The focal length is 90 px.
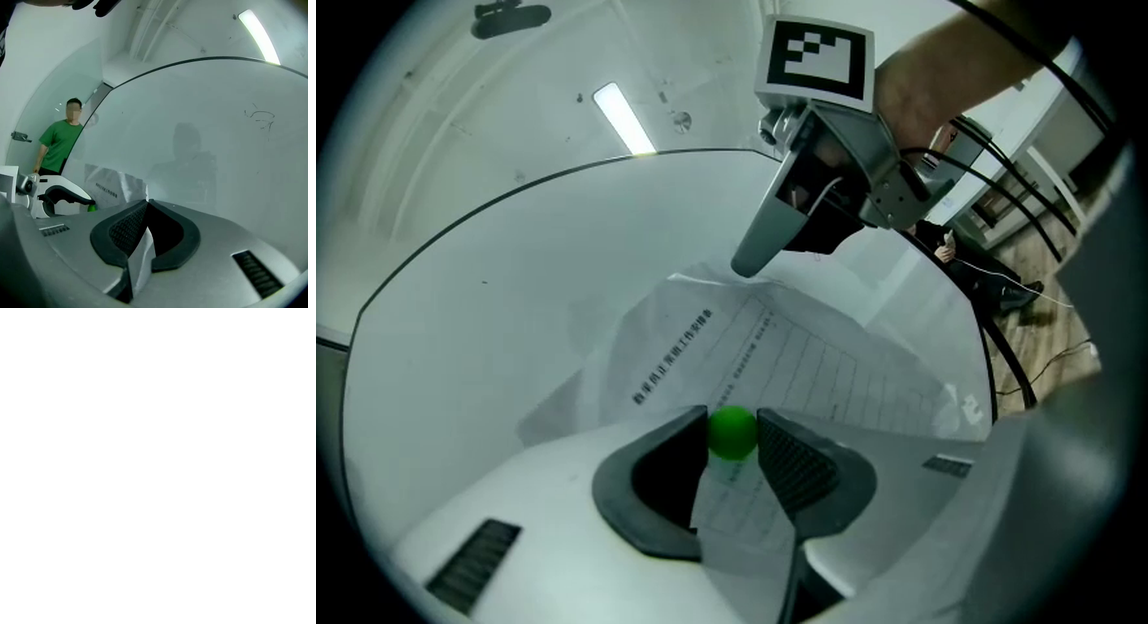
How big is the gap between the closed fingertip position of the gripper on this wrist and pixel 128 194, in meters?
0.032

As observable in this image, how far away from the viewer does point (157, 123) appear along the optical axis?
152 millimetres

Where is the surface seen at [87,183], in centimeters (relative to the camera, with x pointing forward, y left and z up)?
(18.4, 16.0, -7.3)

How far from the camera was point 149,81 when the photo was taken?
0.256m

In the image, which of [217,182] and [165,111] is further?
[165,111]

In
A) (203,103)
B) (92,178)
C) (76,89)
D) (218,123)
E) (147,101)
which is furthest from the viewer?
(76,89)

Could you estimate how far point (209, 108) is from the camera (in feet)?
0.374

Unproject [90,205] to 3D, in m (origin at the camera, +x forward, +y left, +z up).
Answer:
(0.141, 0.121, -0.101)

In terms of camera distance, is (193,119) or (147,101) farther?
(147,101)

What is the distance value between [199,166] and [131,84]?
425mm

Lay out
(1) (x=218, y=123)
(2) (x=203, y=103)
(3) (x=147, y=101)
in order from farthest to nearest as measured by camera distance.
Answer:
(3) (x=147, y=101) > (2) (x=203, y=103) > (1) (x=218, y=123)

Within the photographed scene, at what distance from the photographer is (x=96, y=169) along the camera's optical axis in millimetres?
181

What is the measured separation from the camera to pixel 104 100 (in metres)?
0.457

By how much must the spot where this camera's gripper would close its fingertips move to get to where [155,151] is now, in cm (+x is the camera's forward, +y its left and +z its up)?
(2.3, -1.4, 5.5)

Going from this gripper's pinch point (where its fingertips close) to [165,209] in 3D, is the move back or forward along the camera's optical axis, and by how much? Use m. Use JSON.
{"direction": "back", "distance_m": 0.023}

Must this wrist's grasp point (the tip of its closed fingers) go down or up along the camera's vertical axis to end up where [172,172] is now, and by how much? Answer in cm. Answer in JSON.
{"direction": "up", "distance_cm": 3.0}

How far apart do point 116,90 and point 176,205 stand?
0.562 m

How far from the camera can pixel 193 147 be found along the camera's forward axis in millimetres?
105

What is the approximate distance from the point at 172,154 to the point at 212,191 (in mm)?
63

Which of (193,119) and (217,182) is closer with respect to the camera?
(217,182)

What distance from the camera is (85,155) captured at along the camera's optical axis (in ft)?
0.866

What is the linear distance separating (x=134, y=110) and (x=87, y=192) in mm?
229

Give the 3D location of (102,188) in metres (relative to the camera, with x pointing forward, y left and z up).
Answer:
(0.147, 0.094, -0.065)

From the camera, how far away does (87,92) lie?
106.4 cm

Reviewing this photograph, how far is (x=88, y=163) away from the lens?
0.738 ft

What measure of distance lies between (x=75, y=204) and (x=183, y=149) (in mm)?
310

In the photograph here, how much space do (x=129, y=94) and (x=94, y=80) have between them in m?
1.478
